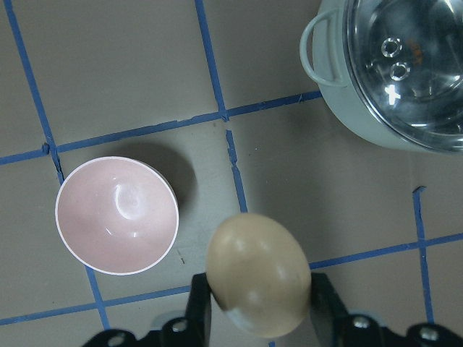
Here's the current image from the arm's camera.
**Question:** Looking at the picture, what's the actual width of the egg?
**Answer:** 4.5 cm

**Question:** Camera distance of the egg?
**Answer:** 14.5 cm

